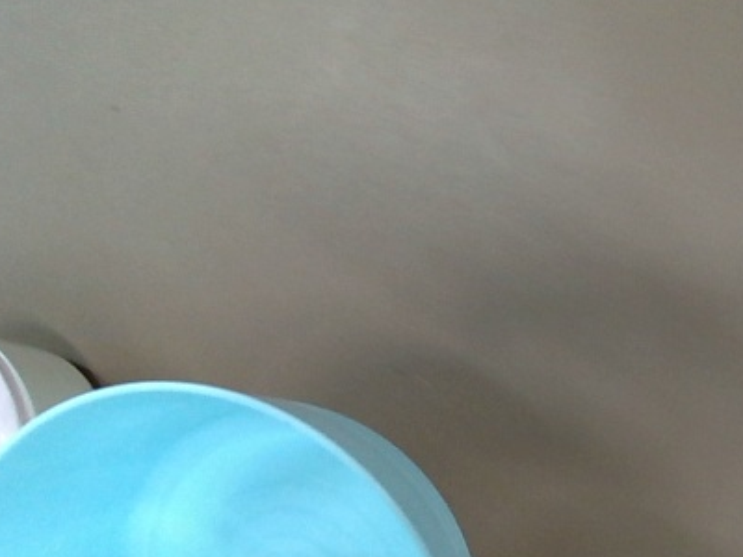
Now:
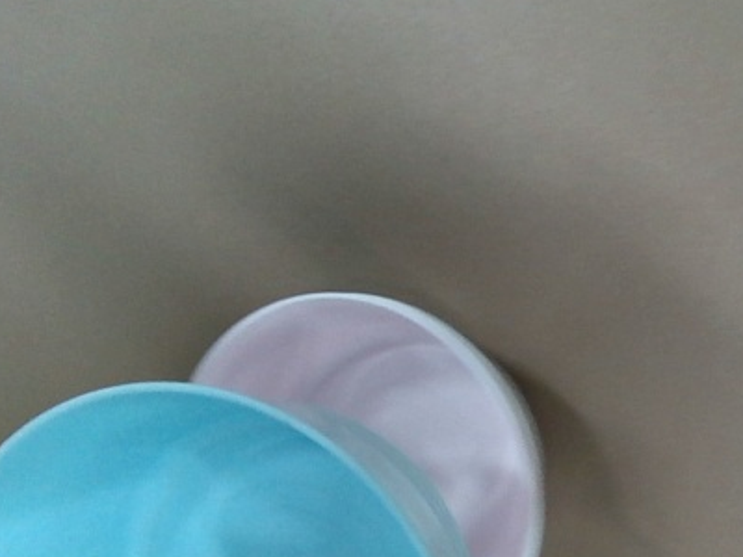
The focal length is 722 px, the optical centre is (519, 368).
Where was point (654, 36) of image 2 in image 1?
[153, 147]
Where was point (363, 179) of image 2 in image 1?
[11, 256]
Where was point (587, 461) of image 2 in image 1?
hidden
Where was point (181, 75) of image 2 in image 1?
out of view
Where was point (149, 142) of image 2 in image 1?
out of view
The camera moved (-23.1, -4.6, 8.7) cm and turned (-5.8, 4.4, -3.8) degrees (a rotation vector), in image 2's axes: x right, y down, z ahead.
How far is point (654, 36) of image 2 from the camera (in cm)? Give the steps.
In image 1: (153, 147)
Lens distortion: small
Corrected for the turn = (153, 147) rotated by (5.8, -4.4, 3.8) degrees = (83, 24)
Parallax in x = 83 − 654 = -571 px
Pixels from centre = 83 − 519 = -436 px
Depth = (focal length × move right − pixels from centre × move ahead) / parallax = (722 × (-23.1) − (-436) × 8.7) / (-571) = (-16678.2 − (-3793.2)) / (-571) = -12885 / (-571) = 22.6 cm
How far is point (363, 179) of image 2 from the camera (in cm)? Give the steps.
In image 1: (11, 256)
Lens distortion: small
Corrected for the turn = (11, 256) rotated by (5.8, -4.4, 3.8) degrees = (-79, 132)
Parallax in x = -79 − 363 = -442 px
Pixels from centre = -79 − 519 = -598 px
Depth = (focal length × move right − pixels from centre × move ahead) / parallax = (722 × (-23.1) − (-598) × 8.7) / (-442) = (-16678.2 − (-5202.6)) / (-442) = -11475.6 / (-442) = 26.0 cm
